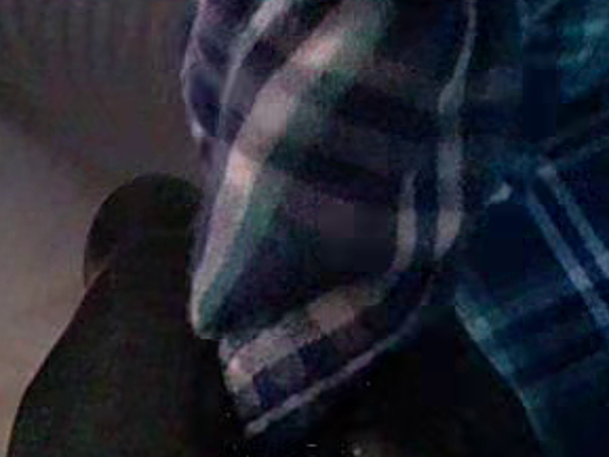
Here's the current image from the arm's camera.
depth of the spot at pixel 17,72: 0.53 m.
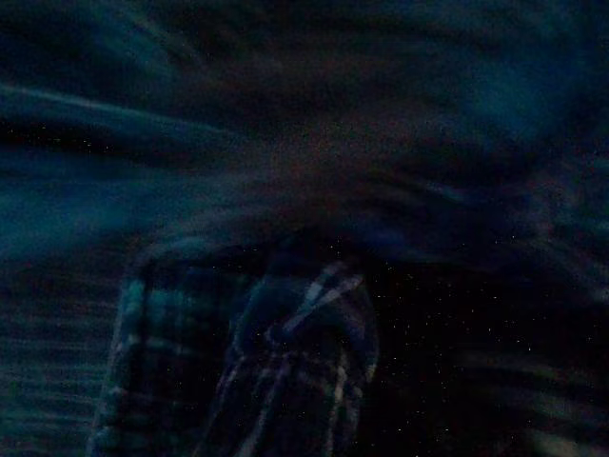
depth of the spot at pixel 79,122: 0.12 m.
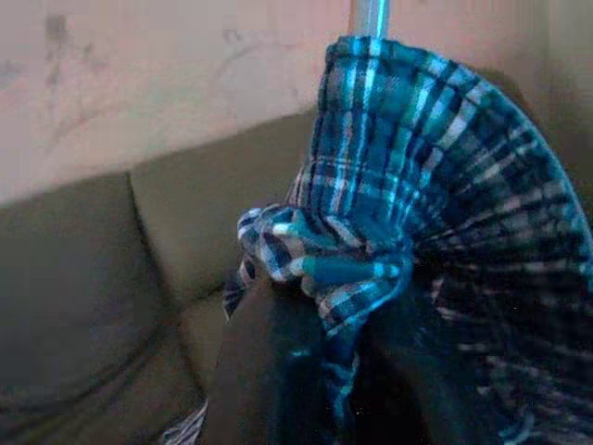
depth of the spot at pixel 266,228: 0.07 m.
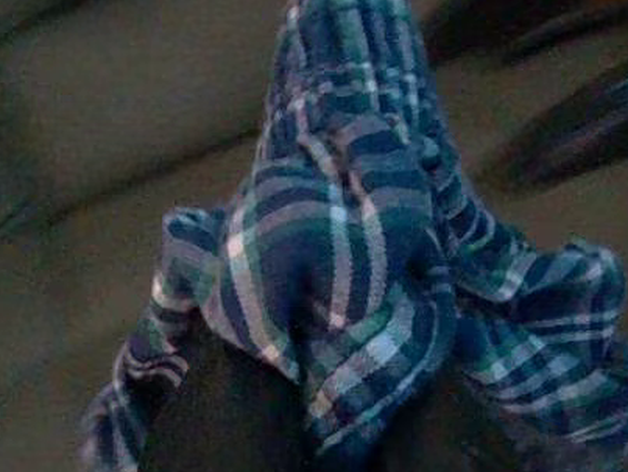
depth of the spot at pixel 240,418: 0.06 m.
